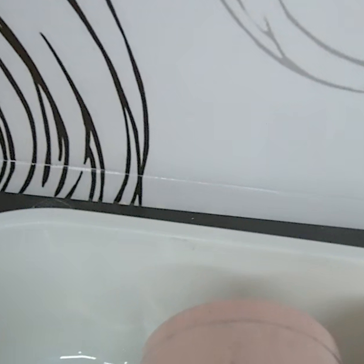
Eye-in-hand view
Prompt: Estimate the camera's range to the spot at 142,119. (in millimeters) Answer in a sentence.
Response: From where the picture was taken, the spot at 142,119 is about 266 millimetres away.

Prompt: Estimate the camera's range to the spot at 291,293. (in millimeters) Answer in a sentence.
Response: From where the picture was taken, the spot at 291,293 is about 145 millimetres away.

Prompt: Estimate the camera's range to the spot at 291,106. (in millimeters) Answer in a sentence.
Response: From where the picture was taken, the spot at 291,106 is about 246 millimetres away.

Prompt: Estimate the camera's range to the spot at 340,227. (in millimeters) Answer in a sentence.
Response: From where the picture was taken, the spot at 340,227 is about 281 millimetres away.

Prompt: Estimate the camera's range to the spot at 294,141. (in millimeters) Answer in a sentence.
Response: From where the picture was taken, the spot at 294,141 is about 257 millimetres away.

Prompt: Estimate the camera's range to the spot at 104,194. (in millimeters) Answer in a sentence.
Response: From where the picture was taken, the spot at 104,194 is about 298 millimetres away.

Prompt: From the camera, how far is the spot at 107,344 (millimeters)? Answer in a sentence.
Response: Seen from the camera, the spot at 107,344 lies at a depth of 168 millimetres.

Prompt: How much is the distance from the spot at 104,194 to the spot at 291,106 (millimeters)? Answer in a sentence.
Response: The actual distance between the spot at 104,194 and the spot at 291,106 is close to 144 millimetres.

